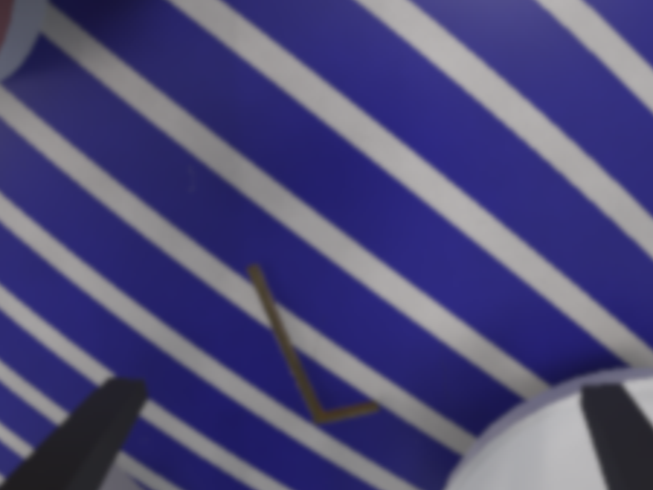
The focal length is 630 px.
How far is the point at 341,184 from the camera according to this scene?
0.477 feet

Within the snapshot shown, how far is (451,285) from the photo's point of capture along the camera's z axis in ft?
0.50

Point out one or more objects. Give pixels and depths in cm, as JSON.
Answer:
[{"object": "hex key", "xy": [294, 358], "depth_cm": 16.1}]

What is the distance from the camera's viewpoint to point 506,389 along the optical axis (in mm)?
162

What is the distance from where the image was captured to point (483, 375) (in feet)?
0.53

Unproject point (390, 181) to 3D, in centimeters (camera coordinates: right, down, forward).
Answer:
(1.5, -1.5, 14.4)

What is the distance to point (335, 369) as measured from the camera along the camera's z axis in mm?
165

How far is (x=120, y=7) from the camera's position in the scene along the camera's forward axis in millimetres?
135

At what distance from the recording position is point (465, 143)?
0.455ft

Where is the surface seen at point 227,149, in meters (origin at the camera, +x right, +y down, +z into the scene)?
(-0.023, -0.022, 0.145)

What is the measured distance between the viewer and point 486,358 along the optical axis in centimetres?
15.9
